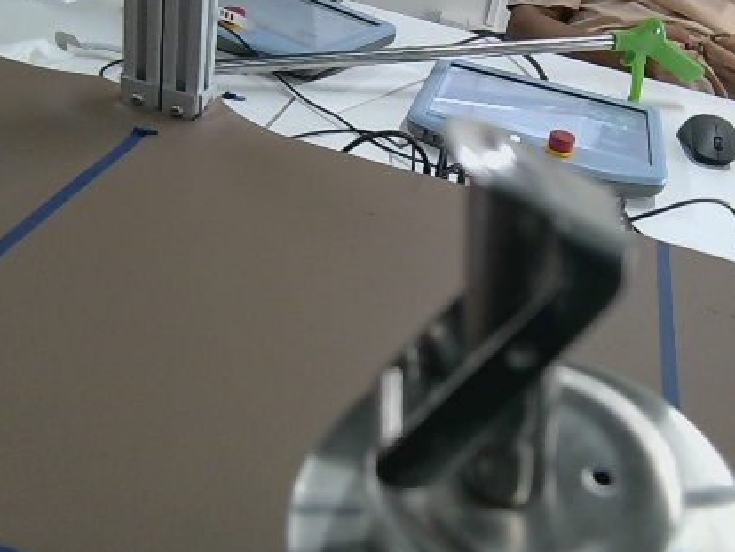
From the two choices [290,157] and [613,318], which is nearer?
[613,318]

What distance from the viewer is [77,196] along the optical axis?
1.791 feet

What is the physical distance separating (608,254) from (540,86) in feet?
3.12

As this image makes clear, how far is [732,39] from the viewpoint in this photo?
1356 millimetres

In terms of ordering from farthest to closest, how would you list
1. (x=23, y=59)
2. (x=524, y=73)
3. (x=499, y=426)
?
(x=524, y=73) > (x=23, y=59) > (x=499, y=426)

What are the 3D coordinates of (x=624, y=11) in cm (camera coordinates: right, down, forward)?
(45.5, -47.0, 141.7)

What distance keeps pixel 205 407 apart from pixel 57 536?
9.2cm

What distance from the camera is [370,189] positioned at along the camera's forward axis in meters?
0.61

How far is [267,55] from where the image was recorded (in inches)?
38.71

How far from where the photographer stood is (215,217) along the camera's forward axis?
55.1cm

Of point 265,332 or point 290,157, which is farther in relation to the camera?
point 290,157

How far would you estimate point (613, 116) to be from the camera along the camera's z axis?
1007 mm

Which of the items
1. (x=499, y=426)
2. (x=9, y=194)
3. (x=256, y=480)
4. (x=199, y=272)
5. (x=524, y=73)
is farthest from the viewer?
(x=524, y=73)

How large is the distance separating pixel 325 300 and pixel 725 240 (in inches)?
21.23

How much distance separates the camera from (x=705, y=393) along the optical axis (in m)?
0.48

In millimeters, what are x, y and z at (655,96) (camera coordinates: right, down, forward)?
(420, -261, 1165)

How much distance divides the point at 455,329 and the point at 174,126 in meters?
0.50

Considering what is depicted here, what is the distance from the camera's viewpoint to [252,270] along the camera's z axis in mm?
511

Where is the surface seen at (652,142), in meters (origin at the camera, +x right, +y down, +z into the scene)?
(0.339, -0.158, 0.954)

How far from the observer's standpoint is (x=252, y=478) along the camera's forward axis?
0.39m

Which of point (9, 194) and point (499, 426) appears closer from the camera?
point (499, 426)

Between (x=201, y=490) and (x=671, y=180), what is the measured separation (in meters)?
0.76
